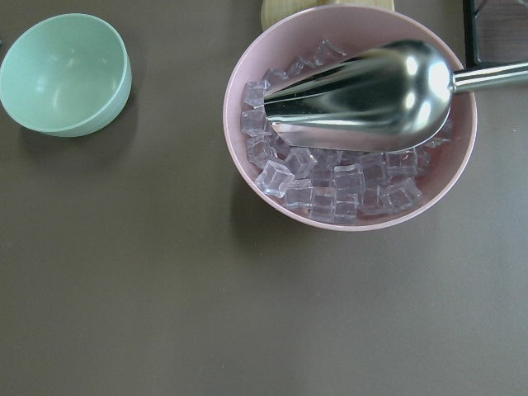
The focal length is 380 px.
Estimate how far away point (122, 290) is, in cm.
37.6
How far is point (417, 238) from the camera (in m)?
0.366
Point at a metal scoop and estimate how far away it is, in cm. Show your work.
Pixel: (384, 101)
Endpoints: (379, 47), (420, 144)
Apparent size = sqrt((420 - 379)**2 + (144 - 47)**2) = 105 px
Physical size ~ 8.2 cm
Depth = focal length * physical size / apparent size = 380 * 8.2 / 105 = 29.7 cm
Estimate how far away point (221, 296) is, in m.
0.367
